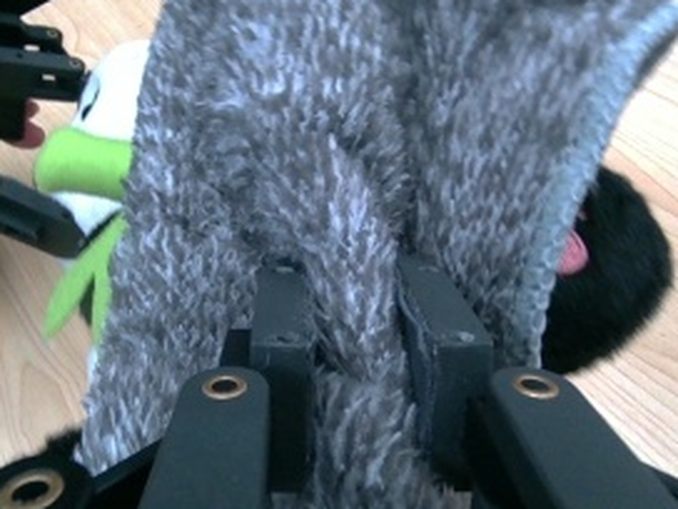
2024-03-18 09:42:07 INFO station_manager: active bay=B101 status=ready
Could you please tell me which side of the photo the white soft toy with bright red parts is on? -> On the left, but its parts are green.
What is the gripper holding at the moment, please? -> The gripper is pinching a fluffy grey piece of fabric between its jaws.
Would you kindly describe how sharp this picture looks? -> The picture is somewhat soft and grainy, though the main items are still clear.
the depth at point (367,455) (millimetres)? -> 78 millimetres
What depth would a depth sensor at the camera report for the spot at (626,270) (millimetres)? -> 107 millimetres
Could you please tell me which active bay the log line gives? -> The active bay in the log line is B101.
